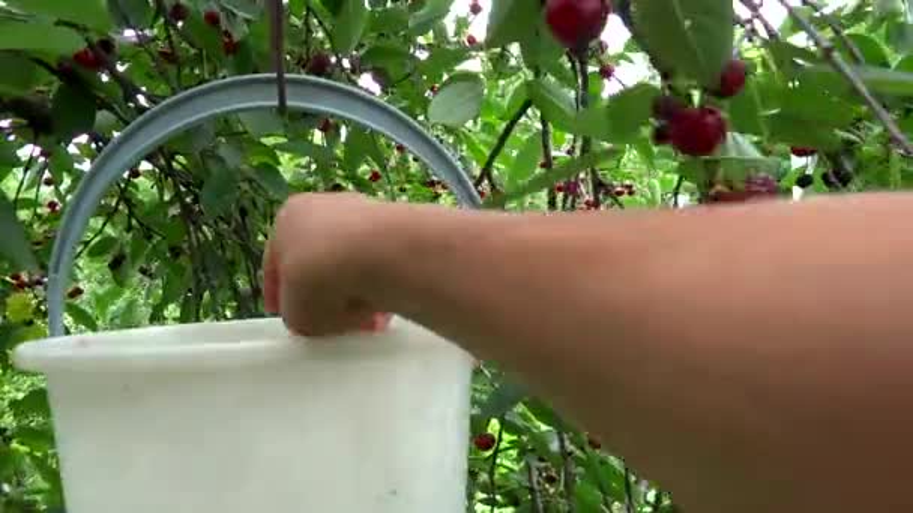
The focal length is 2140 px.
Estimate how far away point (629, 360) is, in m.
0.871
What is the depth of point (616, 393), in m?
0.880
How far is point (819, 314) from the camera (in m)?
0.837
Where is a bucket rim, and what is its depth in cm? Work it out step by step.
Position in the image: (213, 347)
Edges: (12, 356), (460, 350)
Size in the image = √((460 - 12)² + (356 - 350)²) = 448 px
True size ≈ 24.5 cm
Distance = focal length · true size / size in the image = 2140 · 24.5 / 448 = 117.0 cm
